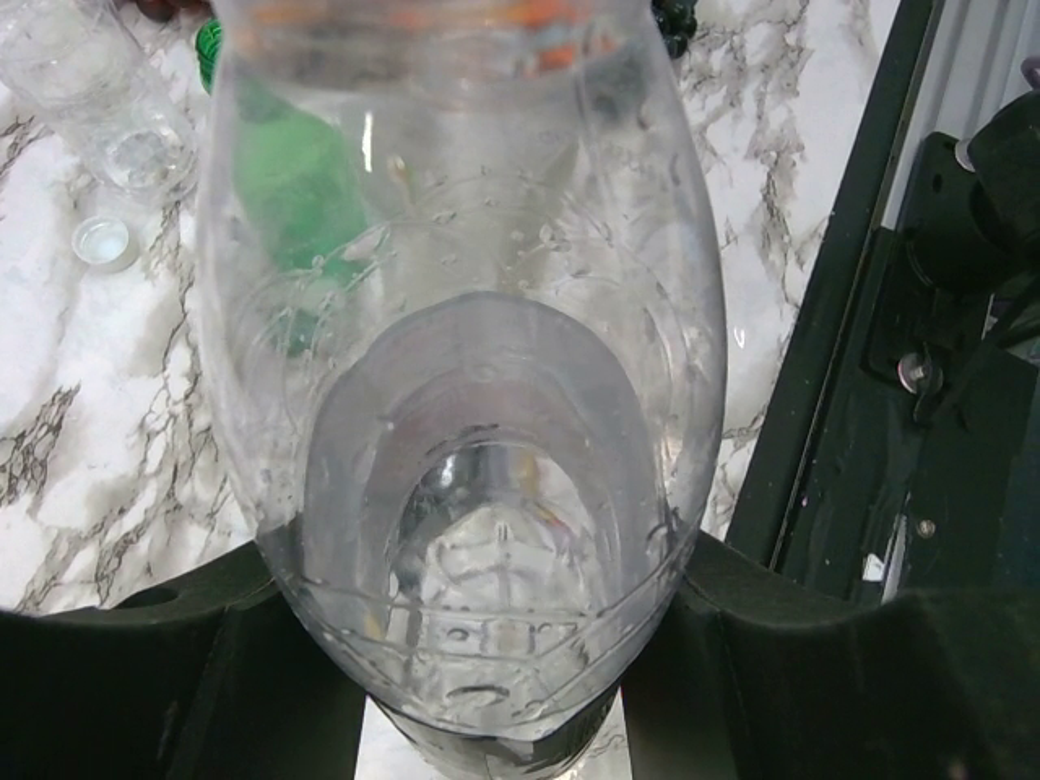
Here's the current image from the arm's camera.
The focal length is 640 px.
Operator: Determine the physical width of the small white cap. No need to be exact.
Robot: Approx. 0.03 meters.
